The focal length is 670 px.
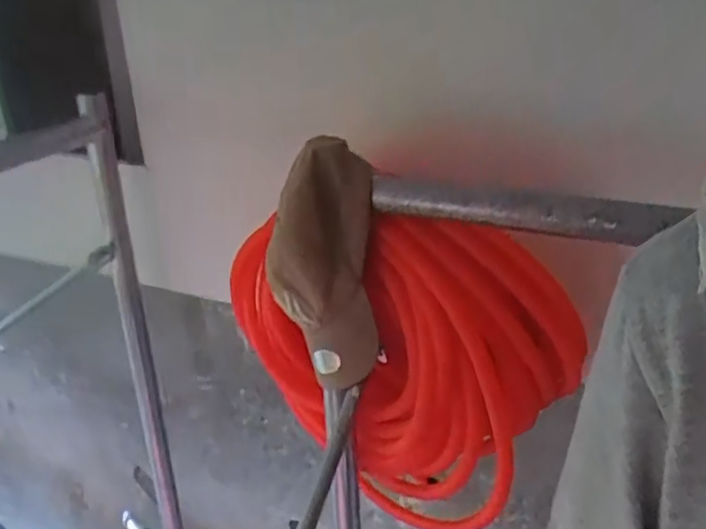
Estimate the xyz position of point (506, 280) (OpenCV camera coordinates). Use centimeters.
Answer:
(16.6, 1.7, 71.9)

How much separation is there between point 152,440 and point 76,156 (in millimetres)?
538

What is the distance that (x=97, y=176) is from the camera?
42.05 inches

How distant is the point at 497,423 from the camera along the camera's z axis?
2.795ft

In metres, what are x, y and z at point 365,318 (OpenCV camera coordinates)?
(0.015, 0.065, 0.807)

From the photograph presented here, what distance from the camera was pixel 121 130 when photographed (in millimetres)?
1333

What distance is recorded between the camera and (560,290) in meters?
0.752

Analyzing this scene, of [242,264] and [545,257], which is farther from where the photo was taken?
[242,264]

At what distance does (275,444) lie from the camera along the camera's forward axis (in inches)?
71.92

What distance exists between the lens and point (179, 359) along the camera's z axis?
6.193 ft

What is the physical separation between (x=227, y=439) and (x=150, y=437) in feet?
2.697

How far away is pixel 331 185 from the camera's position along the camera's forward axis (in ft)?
2.514

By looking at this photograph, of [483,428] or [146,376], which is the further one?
[146,376]

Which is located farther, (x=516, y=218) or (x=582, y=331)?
(x=582, y=331)

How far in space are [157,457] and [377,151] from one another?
30.37 inches

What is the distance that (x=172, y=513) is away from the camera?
1.453m

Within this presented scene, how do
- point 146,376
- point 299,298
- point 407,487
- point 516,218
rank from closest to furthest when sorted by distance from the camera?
point 516,218 → point 299,298 → point 407,487 → point 146,376

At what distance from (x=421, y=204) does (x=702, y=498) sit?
540 millimetres

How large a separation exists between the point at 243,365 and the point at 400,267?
1300 millimetres

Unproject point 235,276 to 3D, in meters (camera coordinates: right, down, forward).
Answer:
(-0.181, 0.019, 1.030)

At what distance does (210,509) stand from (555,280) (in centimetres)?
176.4

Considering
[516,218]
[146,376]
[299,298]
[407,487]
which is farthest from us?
[146,376]

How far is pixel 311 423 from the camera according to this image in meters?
1.032
